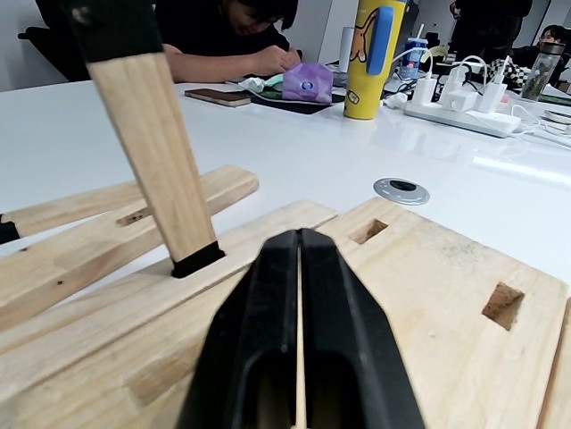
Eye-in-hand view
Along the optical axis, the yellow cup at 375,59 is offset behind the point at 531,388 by 36.0 centimeters.
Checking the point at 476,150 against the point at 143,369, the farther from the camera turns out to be the point at 476,150.
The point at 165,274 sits 14.2 centimeters from the camera.
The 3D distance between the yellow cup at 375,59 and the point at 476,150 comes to 22.8 centimeters.
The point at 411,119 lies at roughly 59.6 centimeters from the camera.
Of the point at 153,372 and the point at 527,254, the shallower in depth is the point at 153,372.
